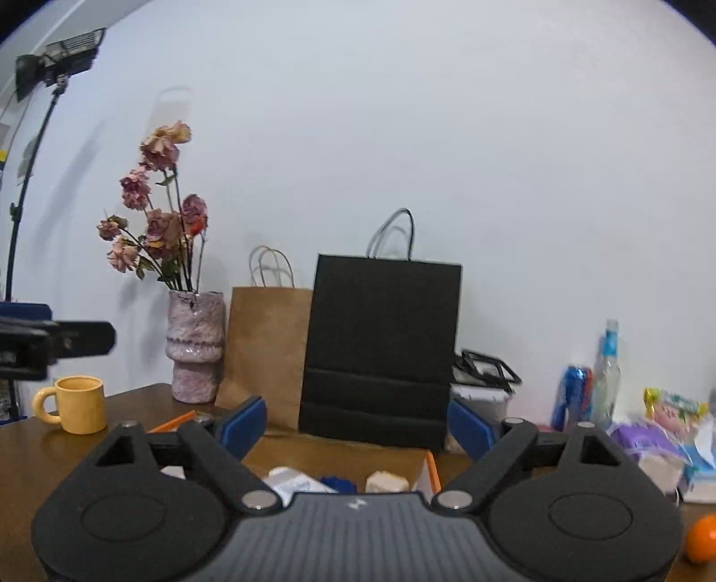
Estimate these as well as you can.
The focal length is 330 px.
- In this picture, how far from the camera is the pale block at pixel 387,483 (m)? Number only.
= 0.357
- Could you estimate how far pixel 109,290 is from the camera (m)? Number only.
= 0.831
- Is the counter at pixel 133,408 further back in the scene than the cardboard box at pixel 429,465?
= Yes.
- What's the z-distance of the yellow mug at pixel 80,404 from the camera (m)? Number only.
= 0.380
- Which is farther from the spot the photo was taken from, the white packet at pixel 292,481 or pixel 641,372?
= pixel 641,372
